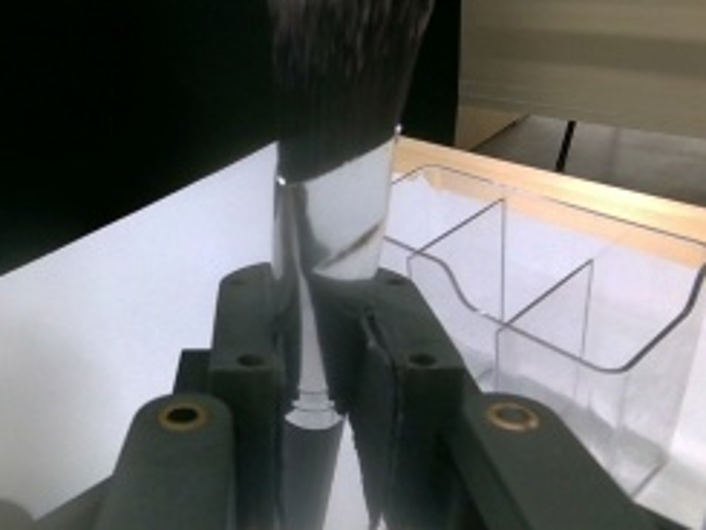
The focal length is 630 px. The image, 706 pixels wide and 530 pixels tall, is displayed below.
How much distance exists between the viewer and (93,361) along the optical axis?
36.4cm

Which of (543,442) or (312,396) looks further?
(312,396)

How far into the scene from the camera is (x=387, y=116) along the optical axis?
7.6 centimetres

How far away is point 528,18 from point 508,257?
1.407 meters

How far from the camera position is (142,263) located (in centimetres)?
45.5

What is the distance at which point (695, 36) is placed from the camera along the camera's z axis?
4.406 feet

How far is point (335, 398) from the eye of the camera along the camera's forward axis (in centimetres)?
9.0

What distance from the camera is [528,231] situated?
0.908 ft

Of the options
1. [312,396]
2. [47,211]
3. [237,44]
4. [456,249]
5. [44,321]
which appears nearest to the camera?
[312,396]

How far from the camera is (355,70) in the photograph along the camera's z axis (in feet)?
0.234

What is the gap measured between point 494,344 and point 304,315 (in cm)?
15.9

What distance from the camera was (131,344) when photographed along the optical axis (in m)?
0.375

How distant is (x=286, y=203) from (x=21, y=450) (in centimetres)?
30.1

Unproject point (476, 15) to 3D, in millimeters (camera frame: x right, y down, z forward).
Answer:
(296, -613, 1611)

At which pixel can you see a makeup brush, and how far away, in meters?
(327, 263), 0.084 meters

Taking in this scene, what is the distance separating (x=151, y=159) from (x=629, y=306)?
731 millimetres

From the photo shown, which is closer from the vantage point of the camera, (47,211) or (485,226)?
(485,226)

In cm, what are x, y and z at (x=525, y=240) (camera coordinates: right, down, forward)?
(7.1, -1.0, 27.9)
